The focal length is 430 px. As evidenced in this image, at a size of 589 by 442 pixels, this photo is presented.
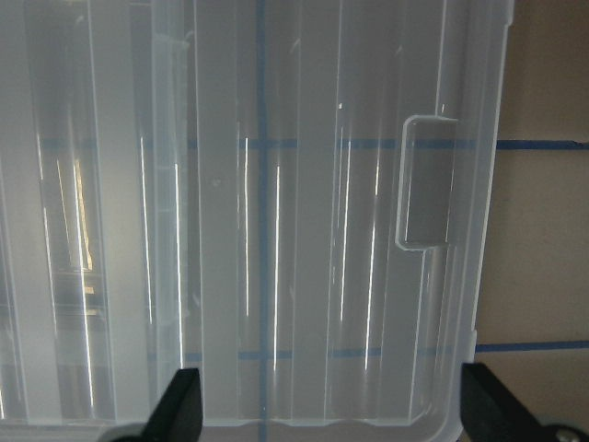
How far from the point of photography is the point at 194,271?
0.47 m

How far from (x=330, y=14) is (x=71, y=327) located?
433mm

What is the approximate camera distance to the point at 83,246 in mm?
456

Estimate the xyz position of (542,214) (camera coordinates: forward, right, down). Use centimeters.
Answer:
(48.2, 27.8, -0.8)

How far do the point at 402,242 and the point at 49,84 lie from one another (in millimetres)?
401

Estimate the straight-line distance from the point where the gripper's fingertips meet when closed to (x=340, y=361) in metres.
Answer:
0.36

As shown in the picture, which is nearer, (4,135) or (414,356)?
(4,135)

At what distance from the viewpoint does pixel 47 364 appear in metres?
0.48

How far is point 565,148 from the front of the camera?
1.536 ft

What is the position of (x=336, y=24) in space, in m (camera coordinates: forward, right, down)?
(0.428, 0.040, -0.197)

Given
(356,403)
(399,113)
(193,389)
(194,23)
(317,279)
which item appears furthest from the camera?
(356,403)

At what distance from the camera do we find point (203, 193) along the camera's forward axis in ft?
1.49

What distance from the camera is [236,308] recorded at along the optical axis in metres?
0.48

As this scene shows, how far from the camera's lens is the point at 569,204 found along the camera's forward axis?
48.2 cm

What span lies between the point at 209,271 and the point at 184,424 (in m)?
0.35

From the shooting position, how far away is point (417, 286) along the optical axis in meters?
0.49

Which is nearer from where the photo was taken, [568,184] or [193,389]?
[193,389]

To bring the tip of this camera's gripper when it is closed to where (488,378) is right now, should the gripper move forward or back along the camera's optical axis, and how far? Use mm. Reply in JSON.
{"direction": "back", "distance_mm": 28}

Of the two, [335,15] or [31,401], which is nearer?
[335,15]

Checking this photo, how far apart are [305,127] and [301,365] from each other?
27.1cm

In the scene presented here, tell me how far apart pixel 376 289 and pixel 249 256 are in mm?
149

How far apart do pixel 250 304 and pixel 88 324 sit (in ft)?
0.59

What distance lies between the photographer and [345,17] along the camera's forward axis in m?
0.43

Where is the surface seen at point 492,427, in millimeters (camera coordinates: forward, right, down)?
(122, 56, 59)

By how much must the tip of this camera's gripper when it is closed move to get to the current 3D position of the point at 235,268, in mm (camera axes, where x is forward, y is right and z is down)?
(312, -79, -5)

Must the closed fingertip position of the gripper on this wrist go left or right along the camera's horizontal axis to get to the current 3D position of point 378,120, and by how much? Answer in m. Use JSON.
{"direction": "right", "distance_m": 0.075}

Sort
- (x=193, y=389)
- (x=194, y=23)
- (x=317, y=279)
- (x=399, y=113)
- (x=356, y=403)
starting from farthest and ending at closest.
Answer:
1. (x=356, y=403)
2. (x=317, y=279)
3. (x=399, y=113)
4. (x=194, y=23)
5. (x=193, y=389)
